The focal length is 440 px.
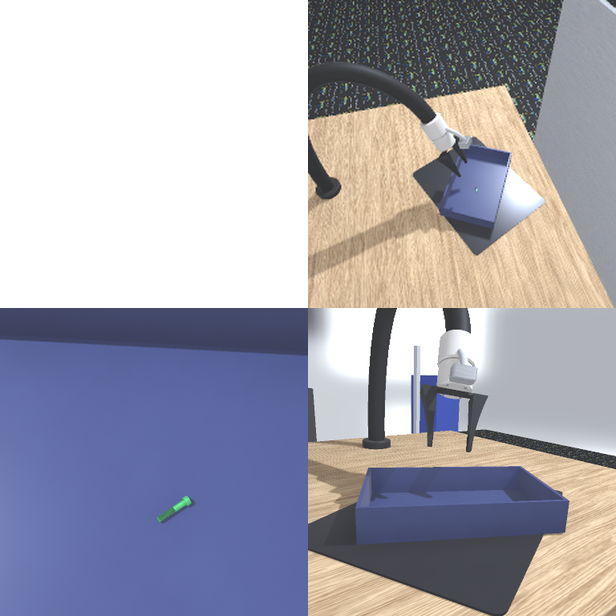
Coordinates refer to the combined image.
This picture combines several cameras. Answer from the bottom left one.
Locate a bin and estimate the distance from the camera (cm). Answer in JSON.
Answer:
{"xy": [158, 423], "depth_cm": 22.6}

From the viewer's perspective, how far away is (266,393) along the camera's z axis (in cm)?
23.7

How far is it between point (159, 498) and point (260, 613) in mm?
72

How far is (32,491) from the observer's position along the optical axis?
0.693 ft

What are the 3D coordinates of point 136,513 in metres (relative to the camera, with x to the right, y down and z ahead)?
(-0.008, 0.025, 0.213)

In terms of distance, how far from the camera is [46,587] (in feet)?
0.655

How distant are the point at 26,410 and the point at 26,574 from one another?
7.9cm

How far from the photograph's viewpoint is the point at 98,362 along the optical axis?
233mm

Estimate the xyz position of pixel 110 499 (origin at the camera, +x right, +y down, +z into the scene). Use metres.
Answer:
(-0.021, 0.018, 0.213)

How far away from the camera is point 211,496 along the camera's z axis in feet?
0.715

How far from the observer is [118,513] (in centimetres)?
21.2

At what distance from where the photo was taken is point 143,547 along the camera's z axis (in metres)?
0.208

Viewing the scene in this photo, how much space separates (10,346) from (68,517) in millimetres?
95

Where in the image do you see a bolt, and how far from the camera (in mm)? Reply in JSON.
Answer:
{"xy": [175, 508], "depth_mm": 211}

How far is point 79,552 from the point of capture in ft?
0.673
